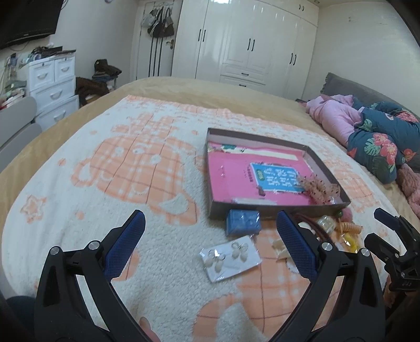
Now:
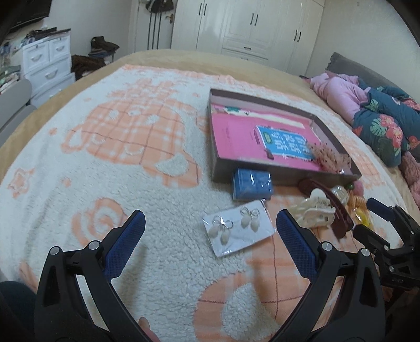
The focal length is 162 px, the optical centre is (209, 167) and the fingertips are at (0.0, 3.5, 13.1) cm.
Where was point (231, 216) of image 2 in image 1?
[224, 249]
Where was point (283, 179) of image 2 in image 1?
[272, 214]
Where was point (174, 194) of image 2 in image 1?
[177, 231]
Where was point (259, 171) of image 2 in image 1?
[249, 210]
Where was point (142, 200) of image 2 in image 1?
[149, 236]
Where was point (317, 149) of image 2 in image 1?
[307, 181]
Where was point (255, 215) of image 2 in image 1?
[244, 248]
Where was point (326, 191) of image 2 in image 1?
[311, 223]
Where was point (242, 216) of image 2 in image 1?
[233, 249]
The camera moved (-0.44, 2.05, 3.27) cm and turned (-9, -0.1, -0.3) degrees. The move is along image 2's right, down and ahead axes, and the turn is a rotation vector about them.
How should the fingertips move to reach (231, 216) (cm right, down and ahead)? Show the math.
Match in image 1: (224, 249)
Lens distortion: small
Without the rotation = (224, 249) rotated by (9, 0.1, 0.3) degrees = (223, 219)
Disparity in x = 223 - 231 = -8 px, too small to triangulate
Depth ≈ 14.5 cm
Right of the camera ≈ 2.1 cm
Down from the camera ≈ 4.5 cm
Offset = (right, down, depth) - fingertips = (2.1, 4.5, 14.5) - (0.0, 3.5, 13.1) = (2.1, 1.0, 1.4) cm
Between the fingers? maybe
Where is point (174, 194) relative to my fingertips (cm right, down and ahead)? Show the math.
Match in image 1: (177, 231)
Lens distortion: small
Without the rotation = (177, 231) rotated by (9, 0.1, 0.3) degrees = (179, 203)
Disparity in y = 203 - 194 = 9 px, too small to triangulate
Depth ≈ 16.9 cm
Right of the camera = (x - centre x) * depth / focal length = (174 - 209) * 16.9 / 162 = -3.7 cm
Down from the camera = (y - centre y) * depth / focal length = (194 - 167) * 16.9 / 162 = 2.8 cm
Offset = (right, down, depth) - fingertips = (-3.7, 2.8, 16.9) - (0.0, 3.5, 13.1) = (-3.7, -0.7, 3.8) cm
Between the fingers? no
